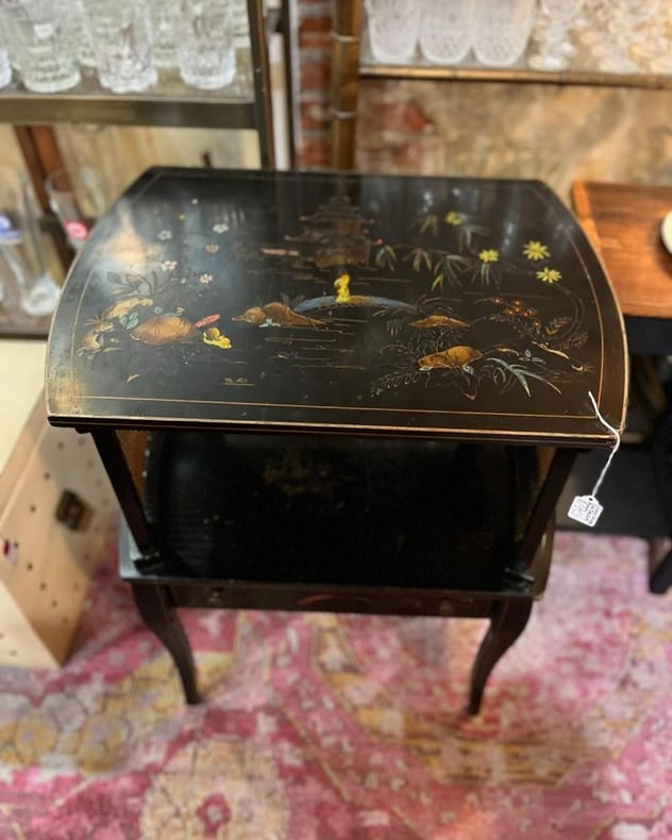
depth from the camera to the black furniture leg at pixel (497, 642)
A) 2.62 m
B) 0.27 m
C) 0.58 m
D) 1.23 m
D)
